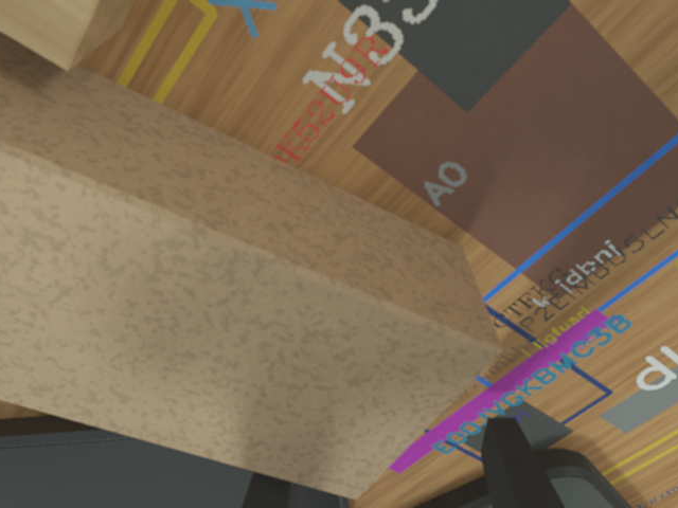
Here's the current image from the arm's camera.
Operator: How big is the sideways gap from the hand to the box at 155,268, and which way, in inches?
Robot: Looks like 1.4 inches to the left.
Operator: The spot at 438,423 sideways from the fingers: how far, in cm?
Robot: Looks like 1.3 centimetres to the right.
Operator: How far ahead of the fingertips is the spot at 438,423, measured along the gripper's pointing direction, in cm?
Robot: About 1.1 centimetres along the axis.
